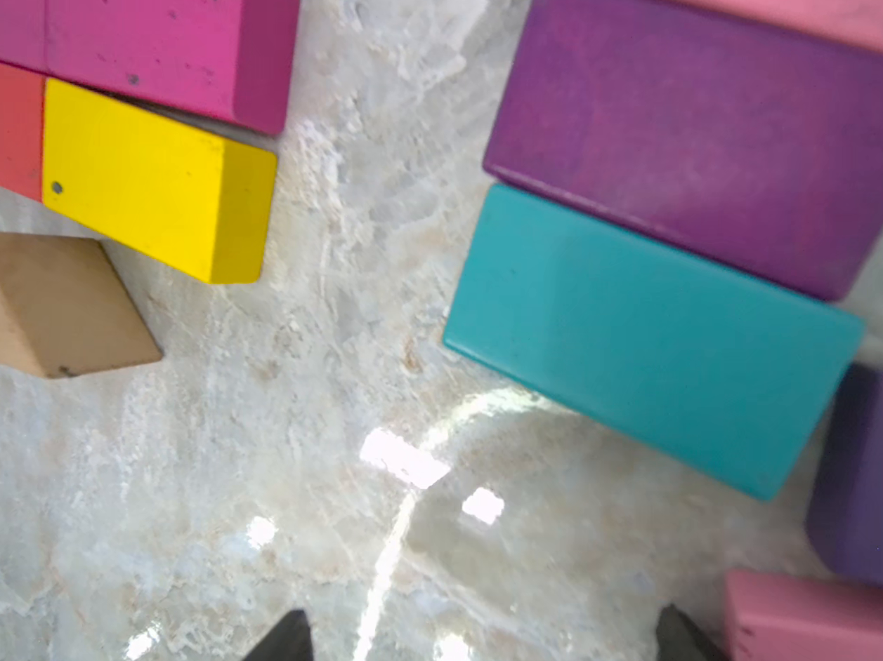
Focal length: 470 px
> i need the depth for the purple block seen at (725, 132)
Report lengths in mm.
About 70 mm.
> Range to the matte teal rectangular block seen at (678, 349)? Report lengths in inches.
About 3 in.
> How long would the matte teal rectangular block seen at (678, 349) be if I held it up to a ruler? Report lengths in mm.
61 mm, roughly.
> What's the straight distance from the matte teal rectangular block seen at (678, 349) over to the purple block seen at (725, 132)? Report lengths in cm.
~3 cm
